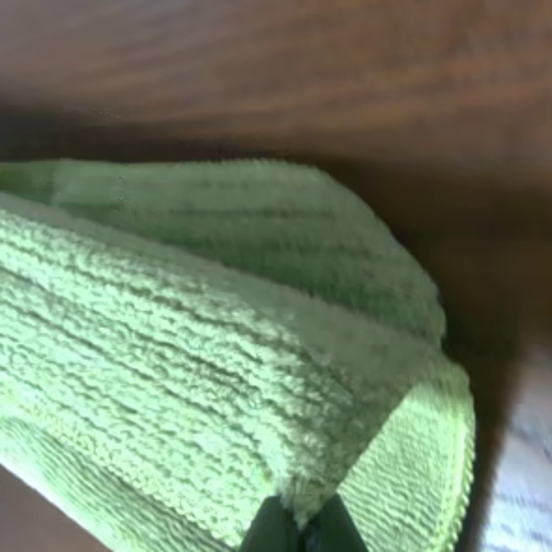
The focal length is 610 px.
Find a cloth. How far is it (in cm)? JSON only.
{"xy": [163, 322], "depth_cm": 12.8}
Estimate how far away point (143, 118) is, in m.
0.193
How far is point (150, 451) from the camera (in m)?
0.135
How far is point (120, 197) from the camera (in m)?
0.193
